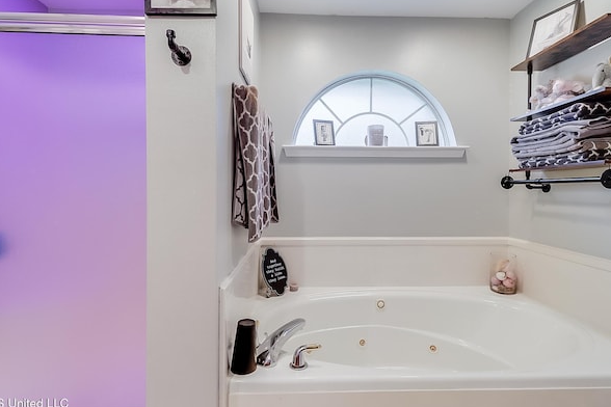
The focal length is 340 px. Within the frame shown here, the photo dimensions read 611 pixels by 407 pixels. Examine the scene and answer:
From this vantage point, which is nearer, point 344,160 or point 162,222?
point 162,222

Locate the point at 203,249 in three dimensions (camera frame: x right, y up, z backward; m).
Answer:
(-0.31, -0.14, -1.04)

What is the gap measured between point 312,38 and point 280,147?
0.73 meters

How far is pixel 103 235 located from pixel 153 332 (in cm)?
88

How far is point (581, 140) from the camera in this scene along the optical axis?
1424 mm

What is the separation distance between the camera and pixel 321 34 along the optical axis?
85.3 inches

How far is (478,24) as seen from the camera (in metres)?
2.17

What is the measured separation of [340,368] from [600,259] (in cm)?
130

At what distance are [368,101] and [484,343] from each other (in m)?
1.65

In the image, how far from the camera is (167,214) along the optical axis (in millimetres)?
1033

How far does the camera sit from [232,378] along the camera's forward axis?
1.13m

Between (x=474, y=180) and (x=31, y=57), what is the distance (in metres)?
2.52

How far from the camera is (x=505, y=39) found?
2.18m

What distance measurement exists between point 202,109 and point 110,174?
0.93m

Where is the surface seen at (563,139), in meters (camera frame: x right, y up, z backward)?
(1.16, 0.29, -1.50)

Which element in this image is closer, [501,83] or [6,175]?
[6,175]

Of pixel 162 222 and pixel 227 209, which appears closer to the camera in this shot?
pixel 162 222

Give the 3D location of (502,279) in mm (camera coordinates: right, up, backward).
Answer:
(1199, -465, -2048)

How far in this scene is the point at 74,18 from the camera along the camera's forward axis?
1.49m

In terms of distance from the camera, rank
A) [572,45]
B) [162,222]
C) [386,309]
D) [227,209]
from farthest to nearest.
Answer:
[386,309] > [572,45] > [227,209] > [162,222]

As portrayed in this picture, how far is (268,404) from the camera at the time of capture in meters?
1.12

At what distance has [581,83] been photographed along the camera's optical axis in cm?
155

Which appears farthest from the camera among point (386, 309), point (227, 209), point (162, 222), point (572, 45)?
point (386, 309)
